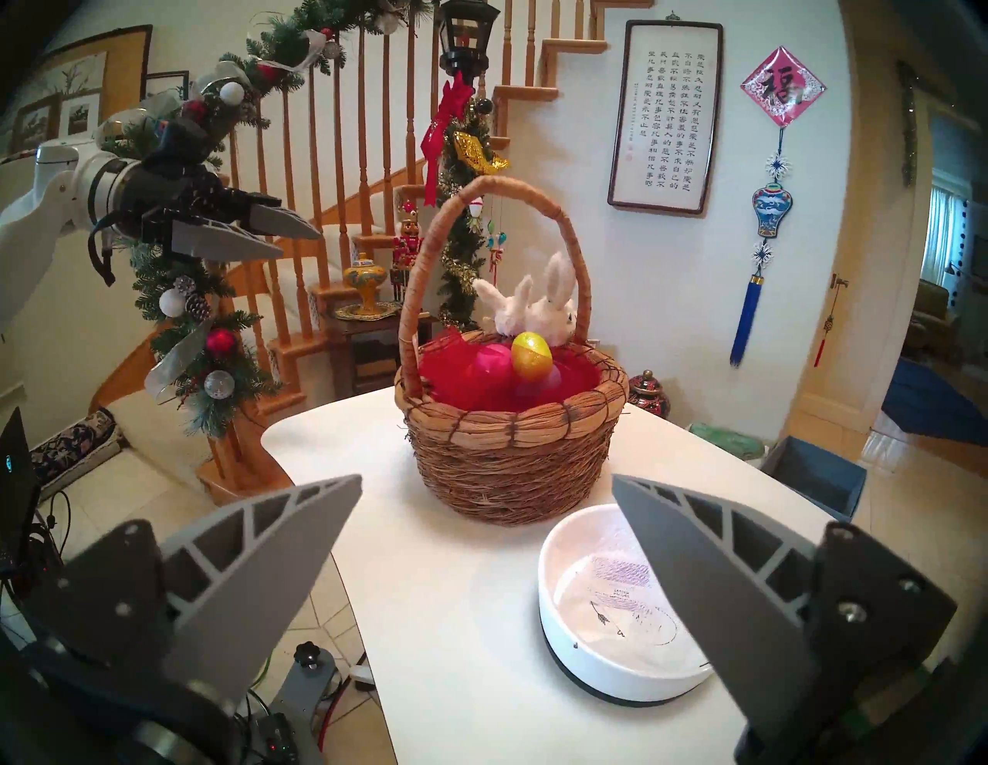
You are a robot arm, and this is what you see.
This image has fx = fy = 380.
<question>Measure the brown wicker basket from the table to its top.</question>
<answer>12.6 centimeters</answer>
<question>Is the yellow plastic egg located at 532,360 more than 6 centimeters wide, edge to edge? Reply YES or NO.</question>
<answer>NO</answer>
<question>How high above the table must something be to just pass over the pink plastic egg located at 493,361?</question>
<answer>14.8 centimeters</answer>
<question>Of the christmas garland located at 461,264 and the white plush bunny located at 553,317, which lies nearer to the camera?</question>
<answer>the white plush bunny</answer>
